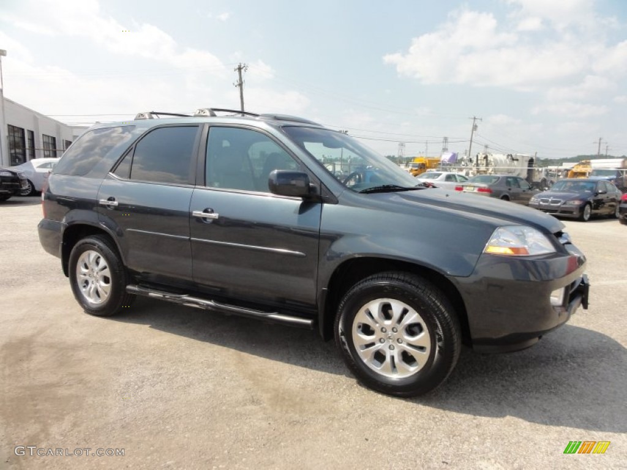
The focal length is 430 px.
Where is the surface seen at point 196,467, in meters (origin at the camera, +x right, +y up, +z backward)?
(-0.58, -1.16, -2.14)

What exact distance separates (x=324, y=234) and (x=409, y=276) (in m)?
0.63

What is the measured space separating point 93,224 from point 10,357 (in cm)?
126

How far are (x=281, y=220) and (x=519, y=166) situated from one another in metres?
36.2

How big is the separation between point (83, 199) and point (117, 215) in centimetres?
48

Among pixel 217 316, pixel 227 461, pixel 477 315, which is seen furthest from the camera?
pixel 217 316

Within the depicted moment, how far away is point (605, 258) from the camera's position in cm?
736

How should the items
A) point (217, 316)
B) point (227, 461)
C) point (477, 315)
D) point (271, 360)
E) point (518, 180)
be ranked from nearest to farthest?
point (227, 461)
point (477, 315)
point (271, 360)
point (217, 316)
point (518, 180)

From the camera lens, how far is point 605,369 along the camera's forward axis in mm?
3232

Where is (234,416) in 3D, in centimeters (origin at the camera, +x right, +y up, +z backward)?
(-47, -109, -258)

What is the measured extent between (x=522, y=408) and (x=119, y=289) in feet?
11.2

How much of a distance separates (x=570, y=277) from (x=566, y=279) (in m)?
0.07

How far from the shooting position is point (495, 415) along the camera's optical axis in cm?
264

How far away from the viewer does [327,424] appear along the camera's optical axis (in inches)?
99.2

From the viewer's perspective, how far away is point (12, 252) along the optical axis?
22.2ft

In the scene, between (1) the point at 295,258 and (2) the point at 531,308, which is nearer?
(2) the point at 531,308

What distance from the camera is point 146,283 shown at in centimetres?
389

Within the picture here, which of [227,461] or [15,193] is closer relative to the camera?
[227,461]

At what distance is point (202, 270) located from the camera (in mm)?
3451

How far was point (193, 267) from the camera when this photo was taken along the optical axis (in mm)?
3494

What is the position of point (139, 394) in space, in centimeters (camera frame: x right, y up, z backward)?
(-113, -104, -280)

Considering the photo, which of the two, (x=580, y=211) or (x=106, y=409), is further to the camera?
(x=580, y=211)

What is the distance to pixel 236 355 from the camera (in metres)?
3.41
